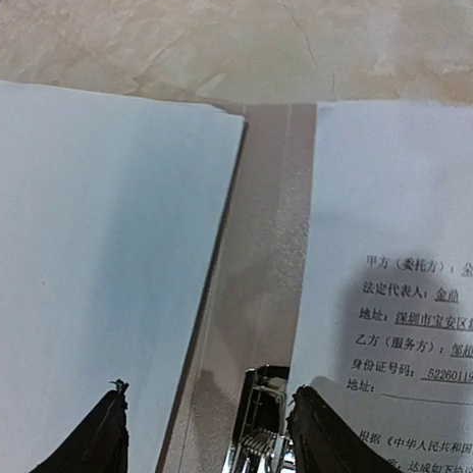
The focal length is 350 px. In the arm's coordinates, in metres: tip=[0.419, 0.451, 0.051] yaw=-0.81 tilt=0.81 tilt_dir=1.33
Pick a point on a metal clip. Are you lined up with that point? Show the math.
Metal clip: pixel (260, 422)
Going straight down, the gripper lands at: (254, 382)
Error right in the image ≈ 0.003 m
Error up in the image ≈ -0.016 m
Image right, in the arm's axes = (cos(yaw), sin(yaw)) = (cos(-0.81), sin(-0.81)) = (0.689, -0.724)
Image up, in the arm's axes = (-sin(yaw), cos(yaw)) = (0.724, 0.689)
Move = error right * image right + error up * image up = 0.003 * (0.689, -0.724) + (-0.016) * (0.724, 0.689) = (-0.010, -0.013) m
New position = tip + move = (0.419, 0.451) + (-0.010, -0.013) = (0.409, 0.438) m
Length of the move = sqrt((-0.010)^2 + (-0.013)^2) = 0.016 m
Lined up (within 0.02 m)? 0.016 < 0.02, so yes
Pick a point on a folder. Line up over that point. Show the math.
Folder: pixel (269, 219)
Going straight down, the gripper lands at: (254, 382)
Error right in the image ≈ 0.008 m
Error up in the image ≈ 0.063 m
Image right, in the arm's axes = (cos(yaw), sin(yaw)) = (cos(-0.81), sin(-0.81)) = (0.689, -0.724)
Image up, in the arm's axes = (-sin(yaw), cos(yaw)) = (0.724, 0.689)
Move = error right * image right + error up * image up = 0.008 * (0.689, -0.724) + 0.063 * (0.724, 0.689) = (0.051, 0.038) m
New position = tip + move = (0.419, 0.451) + (0.051, 0.038) = (0.470, 0.489) m
Length of the move = sqrt(0.051^2 + 0.038^2) = 0.064 m
Already lined up (within 0.02 m)? 0.064 >= 0.02, so no
